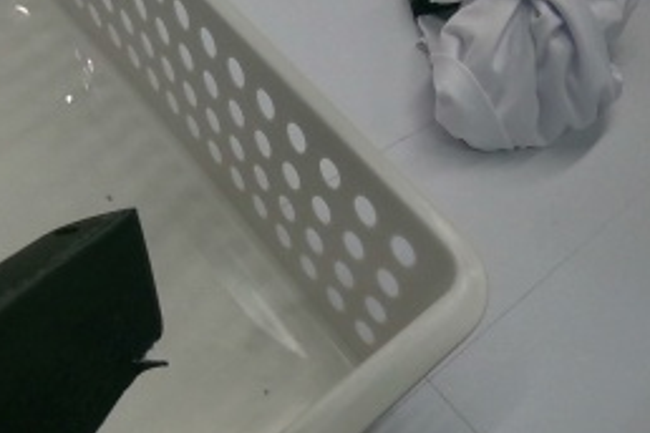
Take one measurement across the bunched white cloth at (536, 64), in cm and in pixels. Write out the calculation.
Physical size: about 8.2 cm
Endpoints: (429, 64), (613, 64)
Size in the image = 613 - 429 = 184 px
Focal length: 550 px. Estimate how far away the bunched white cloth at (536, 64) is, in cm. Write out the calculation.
Distance from the camera = focal length * physical size / size in the image = 550 * 8.2 / 184 = 24.5 cm
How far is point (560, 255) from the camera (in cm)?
24.0
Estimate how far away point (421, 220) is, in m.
0.129
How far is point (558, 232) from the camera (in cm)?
24.6
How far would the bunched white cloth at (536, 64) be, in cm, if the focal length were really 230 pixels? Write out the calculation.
Distance from the camera = focal length * physical size / size in the image = 230 * 8.2 / 184 = 10.2 cm
